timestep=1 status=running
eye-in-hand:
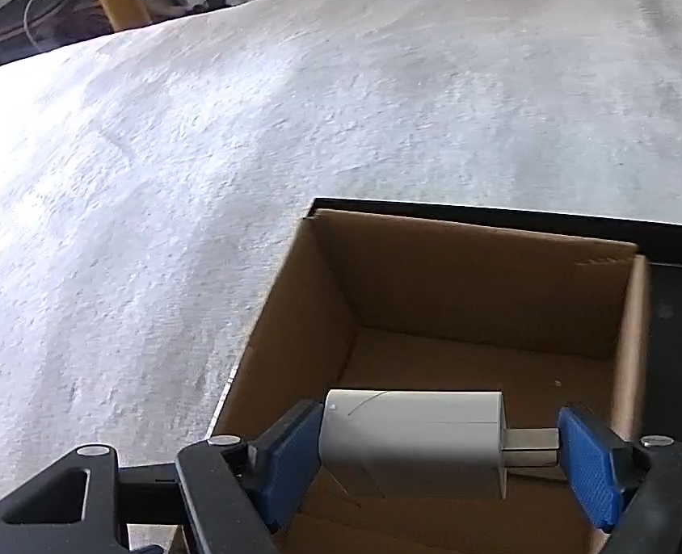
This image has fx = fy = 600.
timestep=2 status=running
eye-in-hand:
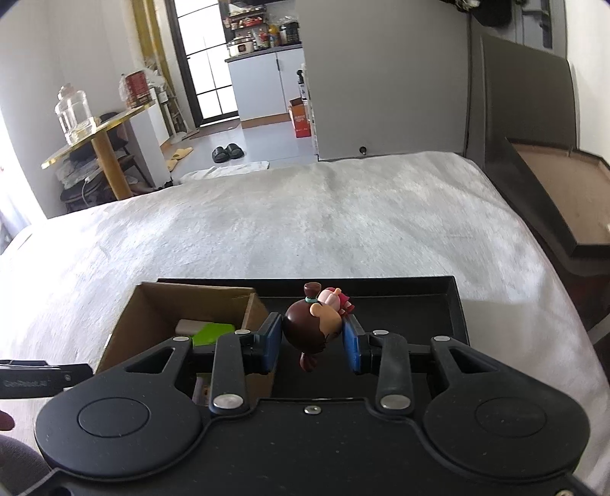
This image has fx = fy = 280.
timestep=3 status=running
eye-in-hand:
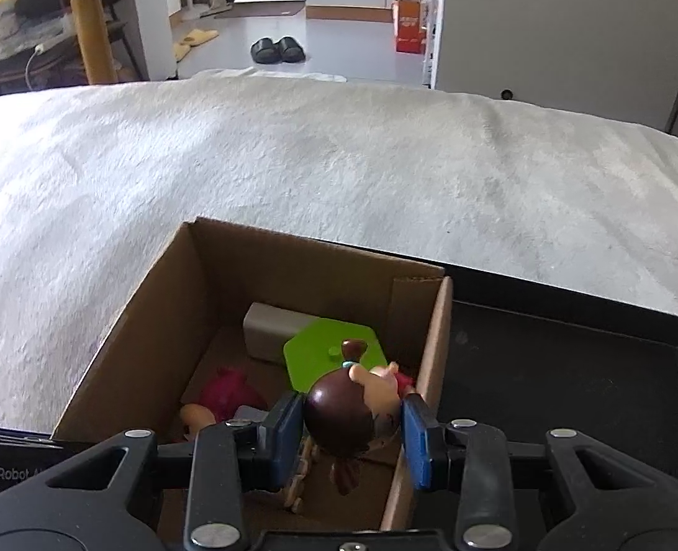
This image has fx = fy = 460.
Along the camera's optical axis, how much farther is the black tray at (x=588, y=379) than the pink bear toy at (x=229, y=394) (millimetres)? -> 43 millimeters.
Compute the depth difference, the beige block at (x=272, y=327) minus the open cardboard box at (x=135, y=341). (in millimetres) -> 52 millimeters.
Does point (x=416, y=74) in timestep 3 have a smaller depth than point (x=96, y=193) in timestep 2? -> Nope.
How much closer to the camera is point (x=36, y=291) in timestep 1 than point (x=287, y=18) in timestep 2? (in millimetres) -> 1655 millimeters.
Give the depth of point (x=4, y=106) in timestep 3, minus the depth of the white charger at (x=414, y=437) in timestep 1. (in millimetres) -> 612 millimeters.
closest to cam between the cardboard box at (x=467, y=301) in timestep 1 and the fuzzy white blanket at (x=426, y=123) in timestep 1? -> The cardboard box.
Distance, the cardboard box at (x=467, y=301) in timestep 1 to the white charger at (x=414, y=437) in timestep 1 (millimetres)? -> 173 millimeters.
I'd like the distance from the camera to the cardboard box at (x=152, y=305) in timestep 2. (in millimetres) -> 300 millimeters.
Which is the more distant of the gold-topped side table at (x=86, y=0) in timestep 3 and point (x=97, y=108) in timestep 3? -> The gold-topped side table at (x=86, y=0) in timestep 3.
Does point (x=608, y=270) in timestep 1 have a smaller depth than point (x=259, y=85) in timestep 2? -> Yep.
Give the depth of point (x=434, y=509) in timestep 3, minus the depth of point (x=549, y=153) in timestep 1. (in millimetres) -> -176 millimeters.
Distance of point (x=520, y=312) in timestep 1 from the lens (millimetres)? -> 284 millimeters.
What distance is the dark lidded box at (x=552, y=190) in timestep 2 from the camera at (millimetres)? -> 415 millimeters.
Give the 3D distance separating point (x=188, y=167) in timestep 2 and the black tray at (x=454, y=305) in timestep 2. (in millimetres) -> 2234 millimeters.
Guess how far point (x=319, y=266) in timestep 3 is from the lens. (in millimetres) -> 258 millimeters.
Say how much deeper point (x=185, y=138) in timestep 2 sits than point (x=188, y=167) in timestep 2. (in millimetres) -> 724 millimeters.
